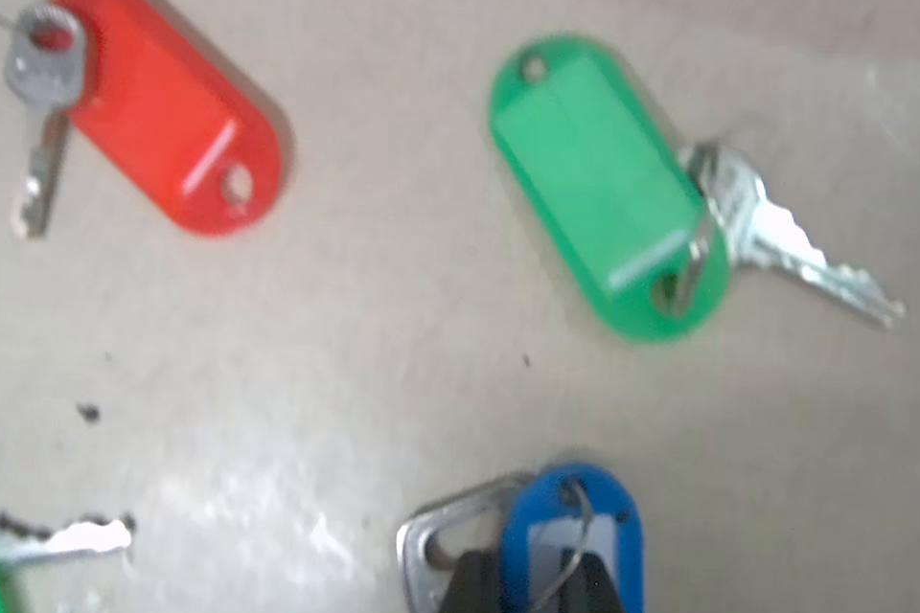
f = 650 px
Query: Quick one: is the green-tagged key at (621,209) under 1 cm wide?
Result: No.
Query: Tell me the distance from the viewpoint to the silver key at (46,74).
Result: The depth is 0.104 m.
